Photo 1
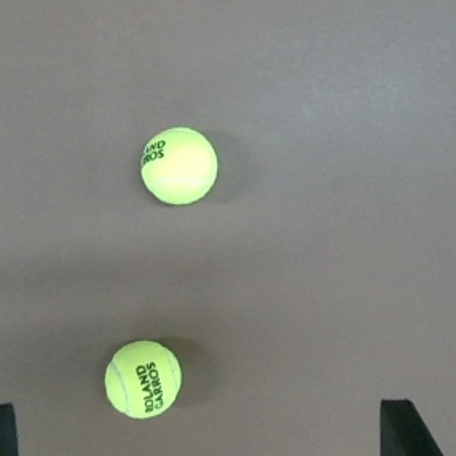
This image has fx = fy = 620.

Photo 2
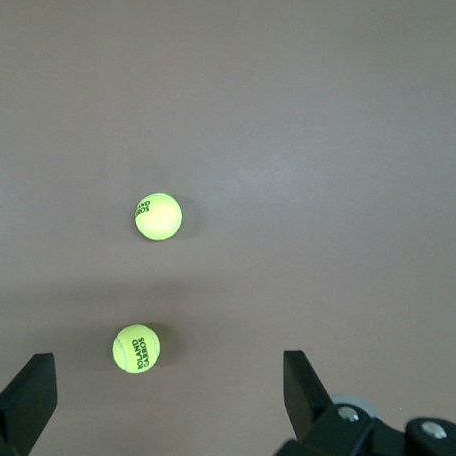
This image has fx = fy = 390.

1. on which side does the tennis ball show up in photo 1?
left
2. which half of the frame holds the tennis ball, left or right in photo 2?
left
